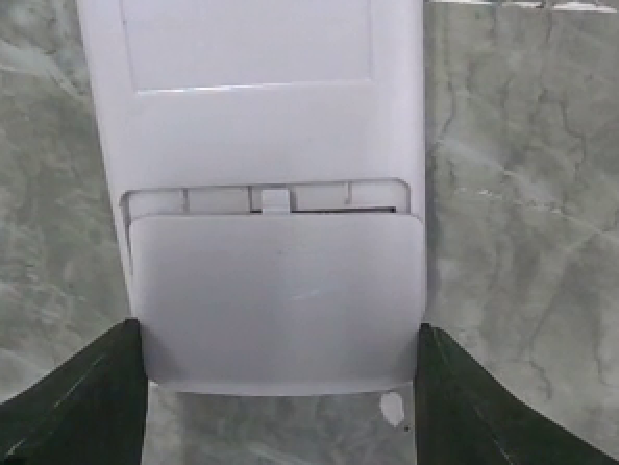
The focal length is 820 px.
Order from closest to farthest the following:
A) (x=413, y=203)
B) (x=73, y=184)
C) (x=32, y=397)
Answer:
(x=32, y=397) < (x=413, y=203) < (x=73, y=184)

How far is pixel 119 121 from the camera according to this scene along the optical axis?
132mm

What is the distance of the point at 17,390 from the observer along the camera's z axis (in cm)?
17.6

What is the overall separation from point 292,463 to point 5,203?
3.23 inches

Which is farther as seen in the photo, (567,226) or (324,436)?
(324,436)

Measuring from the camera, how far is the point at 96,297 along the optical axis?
16.6cm

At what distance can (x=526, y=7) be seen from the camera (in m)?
0.14

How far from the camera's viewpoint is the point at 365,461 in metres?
0.18

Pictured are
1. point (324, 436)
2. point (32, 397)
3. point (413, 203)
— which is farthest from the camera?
point (324, 436)

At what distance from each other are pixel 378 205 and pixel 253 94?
0.03 m

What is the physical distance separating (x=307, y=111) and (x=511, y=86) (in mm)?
40

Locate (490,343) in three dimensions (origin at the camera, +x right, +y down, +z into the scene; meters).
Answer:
(0.037, 0.022, 0.166)

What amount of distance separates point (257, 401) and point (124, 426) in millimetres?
49

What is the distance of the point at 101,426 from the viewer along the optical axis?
0.12 metres

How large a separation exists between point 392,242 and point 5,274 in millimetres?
81

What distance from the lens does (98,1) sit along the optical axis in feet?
0.41

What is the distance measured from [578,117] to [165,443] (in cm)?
10.9

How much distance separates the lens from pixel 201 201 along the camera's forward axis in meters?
0.14

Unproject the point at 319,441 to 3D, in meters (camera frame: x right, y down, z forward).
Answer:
(0.002, 0.045, 0.177)

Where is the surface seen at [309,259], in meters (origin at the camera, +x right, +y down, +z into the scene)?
(0.000, 0.005, 0.138)

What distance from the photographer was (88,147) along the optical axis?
0.503 feet

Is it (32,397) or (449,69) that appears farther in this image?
(449,69)

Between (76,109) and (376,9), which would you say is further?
(76,109)
